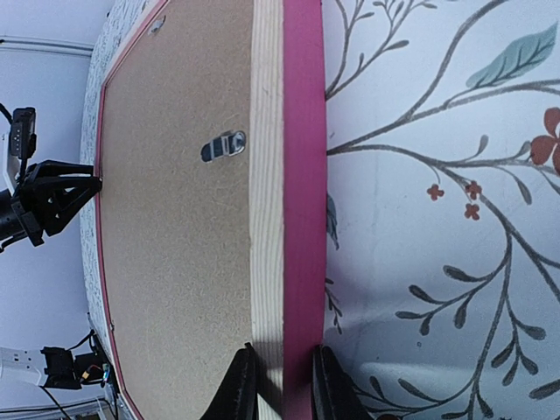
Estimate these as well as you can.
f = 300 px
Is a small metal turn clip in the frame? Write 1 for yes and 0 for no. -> 1
